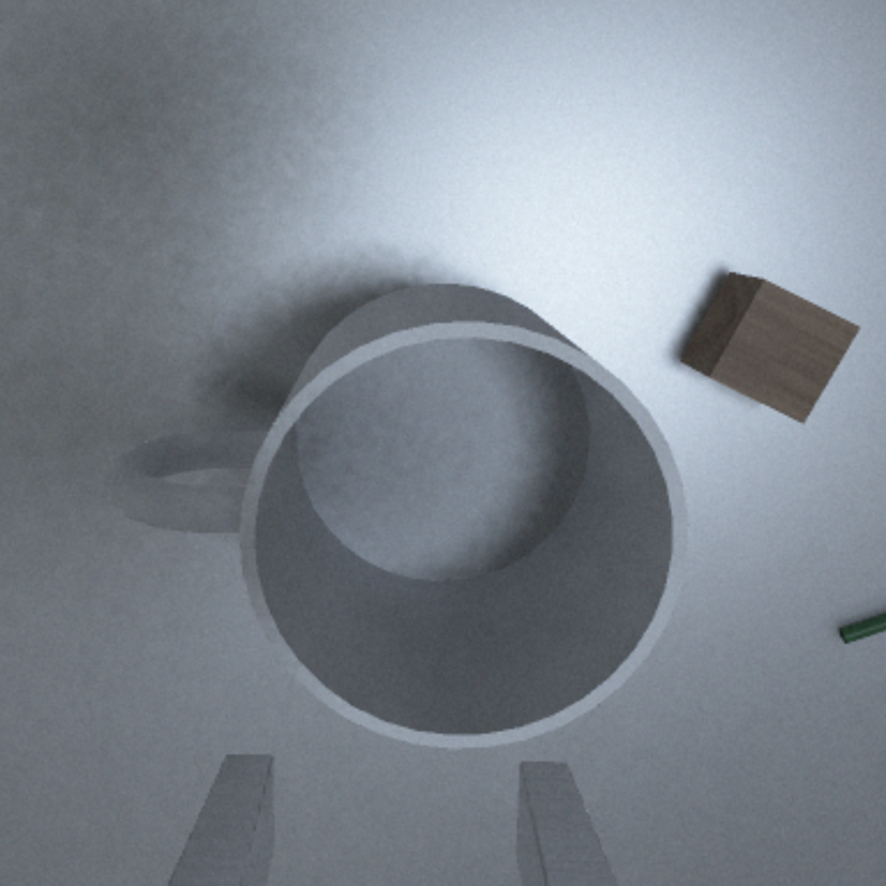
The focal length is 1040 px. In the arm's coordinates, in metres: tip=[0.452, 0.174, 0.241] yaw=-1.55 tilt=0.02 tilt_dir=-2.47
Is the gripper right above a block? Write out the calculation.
Block: pixel (769, 344)
Spot straight below the gripper: (395, 456)
Offset right in the image ≈ 0.093 m
Offset up in the image ≈ 0.036 m
Image right, in the arm's axes = (cos(yaw), sin(yaw)) = (cos(-1.55), sin(-1.55)) = (0.021, -1.000)
Image up, in the arm's axes = (-sin(yaw), cos(yaw)) = (1.000, 0.021)
Move = offset right × image right + offset up × image up = 0.093 × (0.021, -1.000) + 0.036 × (1.000, 0.021) = (0.038, -0.092) m
Target = tip + move = (0.452, 0.174) + (0.038, -0.092) = (0.490, 0.082) m
Length of the move = √(0.038² + (-0.092)²) = 0.100 m
Lined up (within 0.02 m)? 0.100 ≥ 0.02, so no
